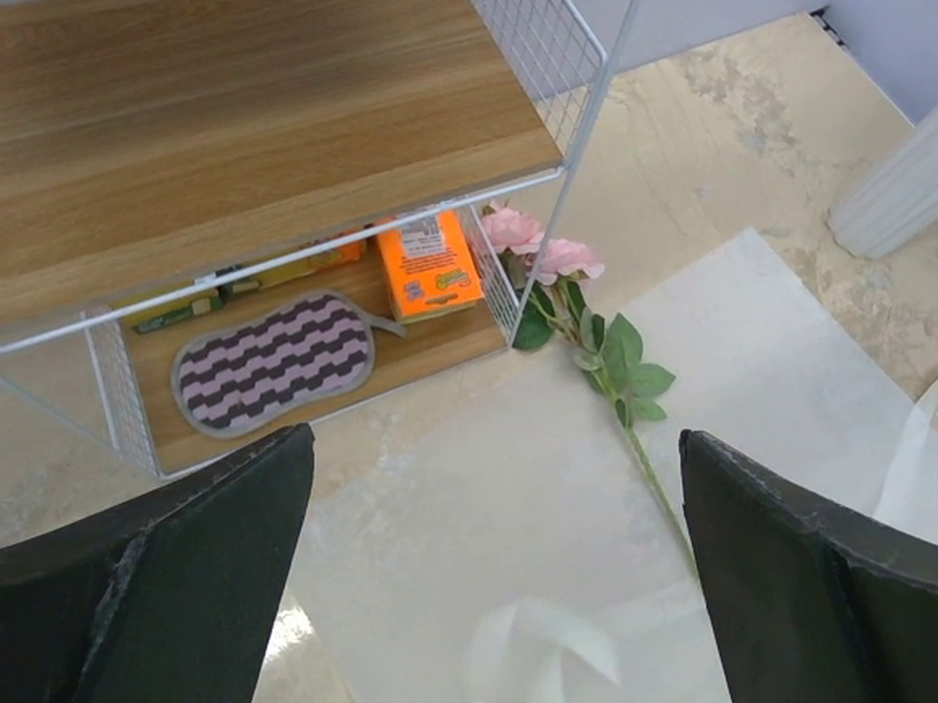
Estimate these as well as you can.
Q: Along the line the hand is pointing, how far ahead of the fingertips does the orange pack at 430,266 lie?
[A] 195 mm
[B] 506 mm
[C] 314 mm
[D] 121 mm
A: C
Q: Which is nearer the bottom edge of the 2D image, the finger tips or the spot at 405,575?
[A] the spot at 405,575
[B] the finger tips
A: A
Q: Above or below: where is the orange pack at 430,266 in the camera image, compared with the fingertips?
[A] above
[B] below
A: A
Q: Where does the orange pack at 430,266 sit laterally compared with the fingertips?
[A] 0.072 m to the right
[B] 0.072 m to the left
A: B
